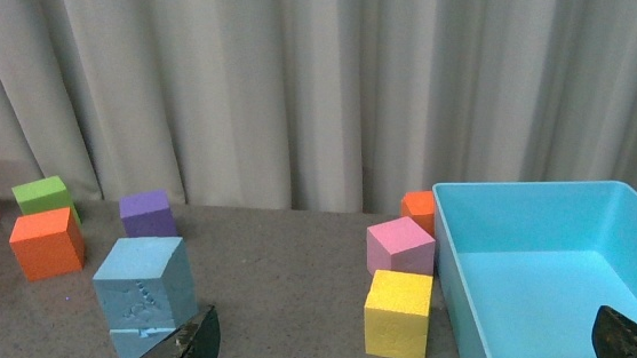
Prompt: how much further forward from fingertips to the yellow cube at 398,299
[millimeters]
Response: 256

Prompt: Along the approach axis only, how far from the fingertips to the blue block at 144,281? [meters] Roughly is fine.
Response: 0.22

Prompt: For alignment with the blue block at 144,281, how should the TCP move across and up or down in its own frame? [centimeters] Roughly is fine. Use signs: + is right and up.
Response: [-19, -16]

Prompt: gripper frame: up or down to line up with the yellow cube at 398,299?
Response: down

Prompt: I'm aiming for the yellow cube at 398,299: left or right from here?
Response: right

